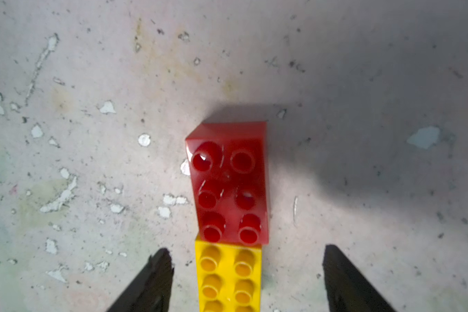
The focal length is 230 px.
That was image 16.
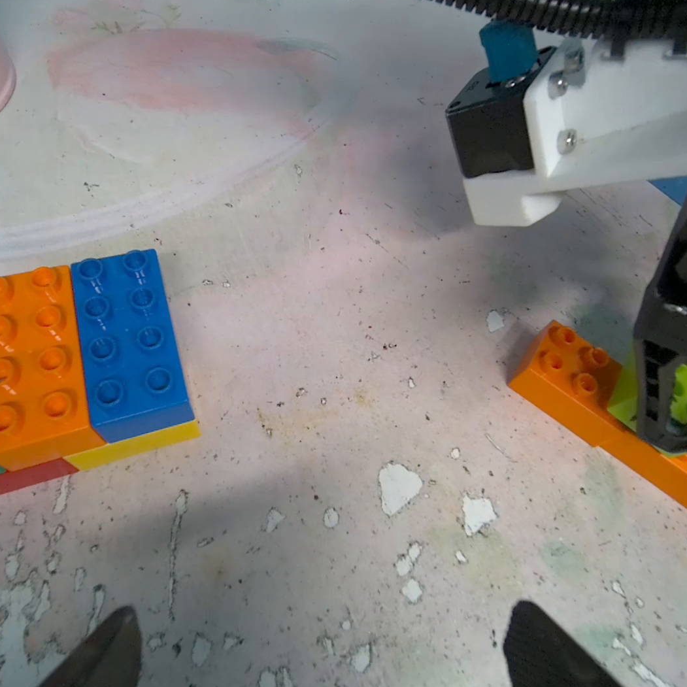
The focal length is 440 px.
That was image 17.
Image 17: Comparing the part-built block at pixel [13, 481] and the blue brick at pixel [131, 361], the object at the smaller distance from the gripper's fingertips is the blue brick.
